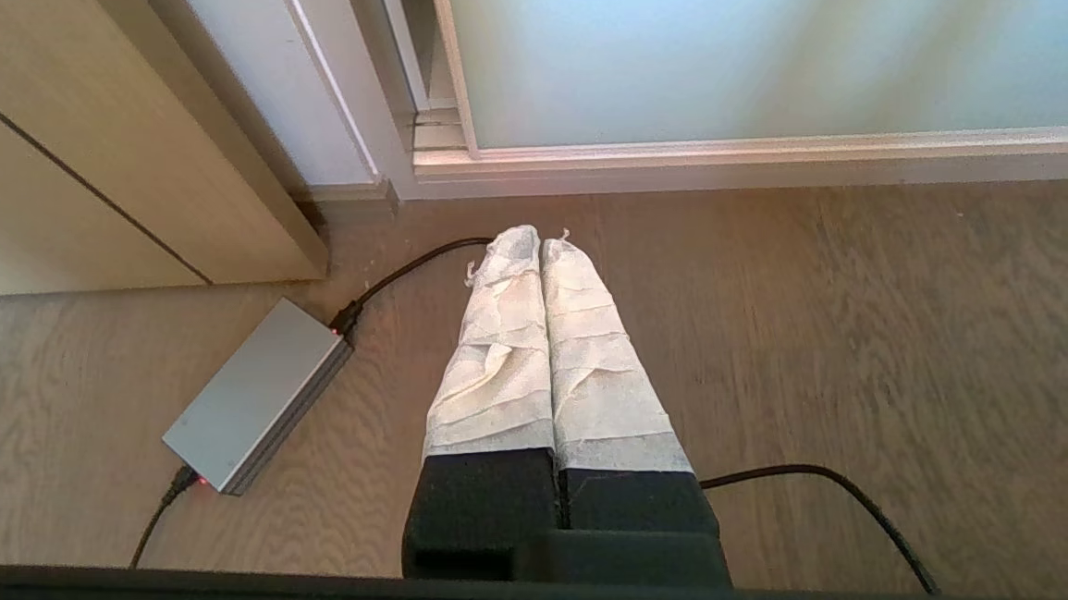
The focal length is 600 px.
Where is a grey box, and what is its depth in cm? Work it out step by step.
Position in the image: (236, 422)
Edge pixels: (197, 471), (320, 324)
Span in pixels = √((320 - 197)² + (471 - 324)²) = 192 px
Real span ≈ 20.4 cm
Distance from the camera = focal length × real span / span in pixels = 600 × 20.4 / 192 = 63.8 cm
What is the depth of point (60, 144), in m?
0.509
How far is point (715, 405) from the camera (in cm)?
68.5
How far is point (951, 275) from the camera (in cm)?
72.4
